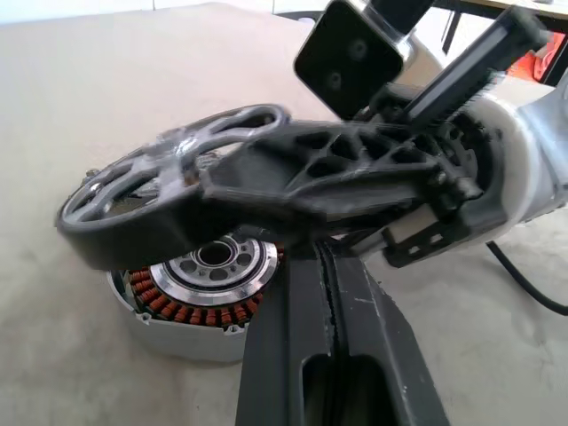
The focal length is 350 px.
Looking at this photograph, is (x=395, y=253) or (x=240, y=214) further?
(x=395, y=253)

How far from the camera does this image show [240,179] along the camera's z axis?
0.236 feet

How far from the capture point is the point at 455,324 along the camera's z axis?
0.18 metres

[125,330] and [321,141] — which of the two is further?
[125,330]

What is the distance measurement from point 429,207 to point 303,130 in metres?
0.05

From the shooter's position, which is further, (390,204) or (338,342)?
(390,204)

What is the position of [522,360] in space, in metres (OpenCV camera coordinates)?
(0.116, 0.072, 0.170)

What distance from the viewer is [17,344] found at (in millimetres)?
149

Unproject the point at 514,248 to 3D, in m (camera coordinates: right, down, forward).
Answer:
(0.157, 0.024, 0.239)

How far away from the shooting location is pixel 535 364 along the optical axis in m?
0.17

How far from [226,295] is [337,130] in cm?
9.0

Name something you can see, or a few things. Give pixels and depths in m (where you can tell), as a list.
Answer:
- motor housing [200, 285]: 0.147 m
- spoked rotor [150, 191]

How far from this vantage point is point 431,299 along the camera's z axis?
0.629 ft

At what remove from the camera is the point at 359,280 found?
71mm

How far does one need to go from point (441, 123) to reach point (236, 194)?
0.235ft

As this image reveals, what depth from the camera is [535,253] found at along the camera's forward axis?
9.41 inches

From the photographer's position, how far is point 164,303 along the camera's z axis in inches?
5.54

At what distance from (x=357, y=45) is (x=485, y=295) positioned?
0.516 feet
